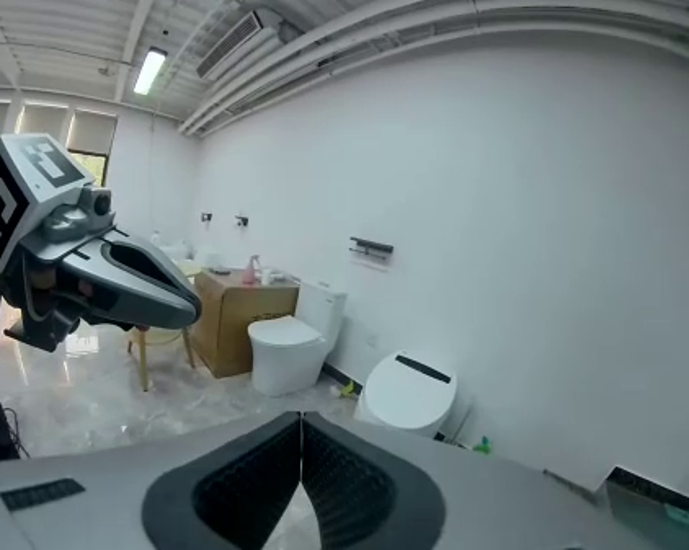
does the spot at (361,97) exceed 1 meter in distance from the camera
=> Yep
